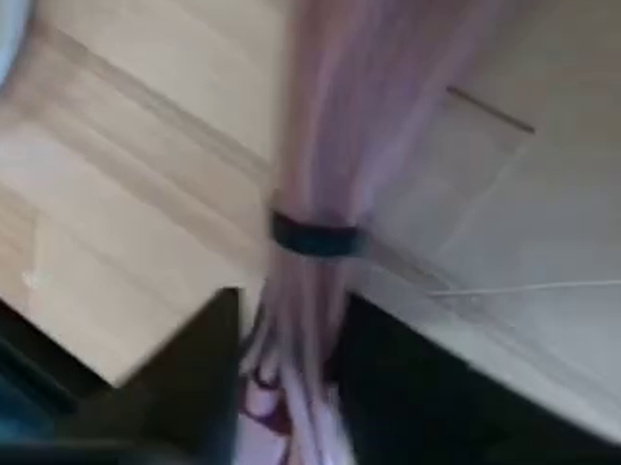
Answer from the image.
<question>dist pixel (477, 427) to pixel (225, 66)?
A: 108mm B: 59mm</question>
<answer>B</answer>
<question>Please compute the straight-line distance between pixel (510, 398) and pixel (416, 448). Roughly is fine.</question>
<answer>12mm</answer>
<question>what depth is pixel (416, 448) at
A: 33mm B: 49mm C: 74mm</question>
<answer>C</answer>
